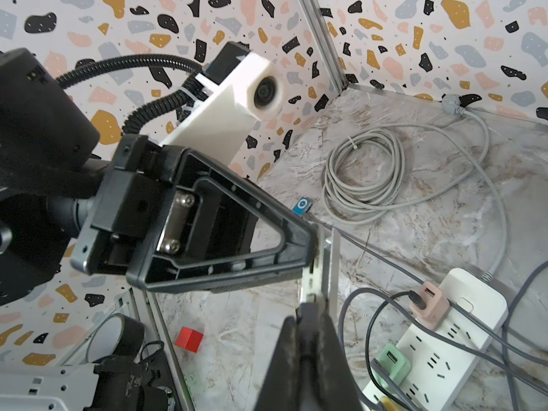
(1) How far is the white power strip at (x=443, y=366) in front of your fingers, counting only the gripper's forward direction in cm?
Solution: 14.5 cm
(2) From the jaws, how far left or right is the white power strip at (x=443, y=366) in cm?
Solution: right 15.9 cm
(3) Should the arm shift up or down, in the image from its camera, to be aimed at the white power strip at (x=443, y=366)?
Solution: down
